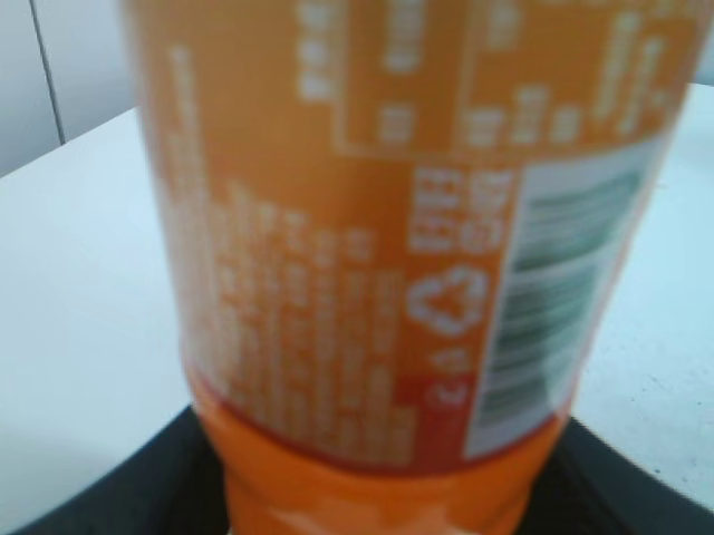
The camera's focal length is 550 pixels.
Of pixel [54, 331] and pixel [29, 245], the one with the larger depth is pixel [29, 245].
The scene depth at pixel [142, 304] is 25.1 cm.
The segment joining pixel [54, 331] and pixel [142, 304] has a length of 3.6 cm.
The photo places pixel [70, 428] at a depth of 19.4 cm.
